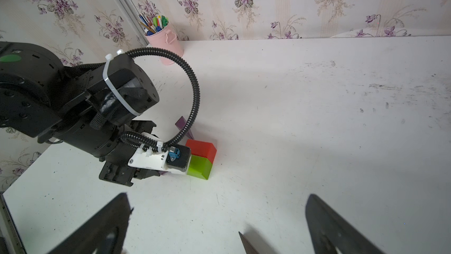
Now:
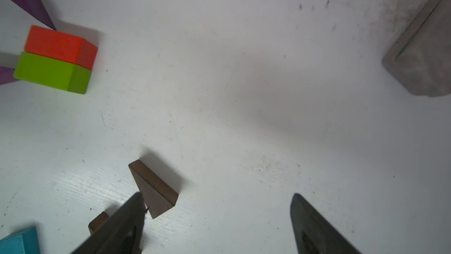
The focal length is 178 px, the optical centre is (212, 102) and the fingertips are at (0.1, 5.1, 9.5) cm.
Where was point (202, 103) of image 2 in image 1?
[292, 188]
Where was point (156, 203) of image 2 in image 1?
out of view
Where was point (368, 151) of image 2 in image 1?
out of view
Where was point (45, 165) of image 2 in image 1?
[177, 233]
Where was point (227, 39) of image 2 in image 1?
[304, 138]
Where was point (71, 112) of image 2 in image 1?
[198, 192]
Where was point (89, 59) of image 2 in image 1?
[212, 156]
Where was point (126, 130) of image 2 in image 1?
[233, 208]
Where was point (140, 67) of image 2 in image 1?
[242, 161]
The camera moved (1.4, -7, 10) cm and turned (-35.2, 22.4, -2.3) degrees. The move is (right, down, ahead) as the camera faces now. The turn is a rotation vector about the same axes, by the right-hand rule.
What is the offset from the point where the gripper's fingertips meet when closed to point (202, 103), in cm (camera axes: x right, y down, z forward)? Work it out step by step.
Match in image 1: (292, 188)
Lens distortion: small, but non-square pixels can throw off triangulation
Depth by eye ~ 23.3 cm
Right of the camera = (x - centre x) * depth / focal length = (202 - 212) * 23.3 / 178 = -1.3 cm
Down from the camera = (y - centre y) * depth / focal length = (103 - 102) * 23.3 / 178 = 0.1 cm
From the fingertips = (right, down, depth) - fingertips = (-1.3, 0.1, 23.3) - (0.1, 5.1, 9.5) = (-1.4, -5.0, 13.8) cm
Between the fingers? no
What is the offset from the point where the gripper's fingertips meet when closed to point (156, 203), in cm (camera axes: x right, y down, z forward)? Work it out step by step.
Match in image 1: out of view, so can't triangulate
Depth by eye ~ 19.0 cm
Right of the camera ~ -6.0 cm
Down from the camera ~ 10.0 cm
From the fingertips = (right, down, depth) - fingertips = (-6.0, 10.0, 19.0) - (0.1, 5.1, 9.5) = (-6.1, 4.9, 9.5) cm
Between the fingers? no
